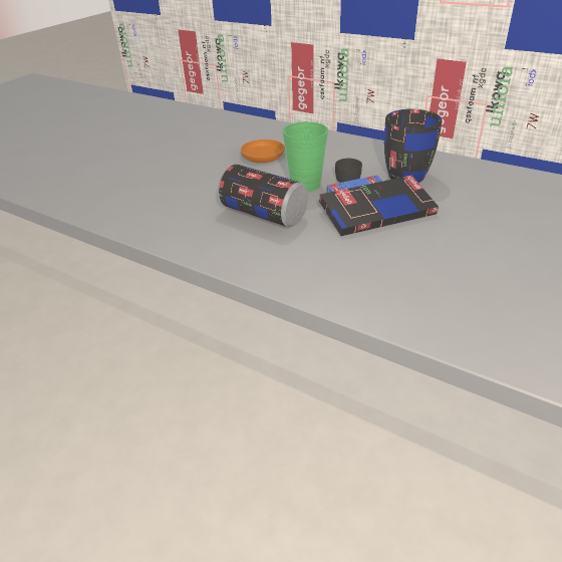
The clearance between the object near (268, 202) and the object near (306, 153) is 5.1 cm.
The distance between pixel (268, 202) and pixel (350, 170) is 18.5 cm.
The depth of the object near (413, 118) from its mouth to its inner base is 9.4 cm.
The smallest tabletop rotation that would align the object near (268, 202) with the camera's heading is 54 deg.
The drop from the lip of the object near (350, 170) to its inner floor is 2.4 cm.
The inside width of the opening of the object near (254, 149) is 7.8 cm.
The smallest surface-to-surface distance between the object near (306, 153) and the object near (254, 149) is 7.6 cm.
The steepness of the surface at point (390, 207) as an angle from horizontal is 10 deg.
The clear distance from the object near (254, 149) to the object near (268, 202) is 11.6 cm.
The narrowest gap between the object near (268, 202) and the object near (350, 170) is 11.3 cm.
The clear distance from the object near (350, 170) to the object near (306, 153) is 2.4 cm.
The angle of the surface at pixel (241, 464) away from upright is 90 deg.
